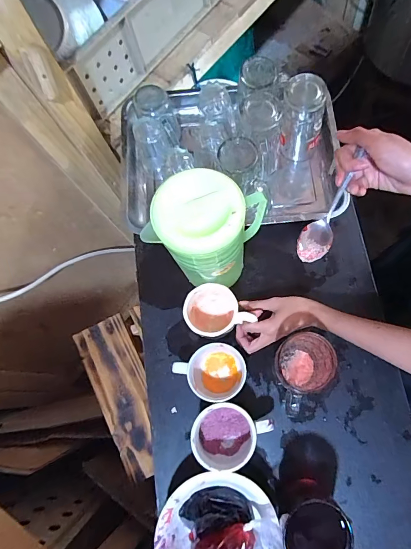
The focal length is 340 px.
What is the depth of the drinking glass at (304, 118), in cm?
58.6
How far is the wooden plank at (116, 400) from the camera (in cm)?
63.8
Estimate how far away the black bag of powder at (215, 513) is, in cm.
44.8
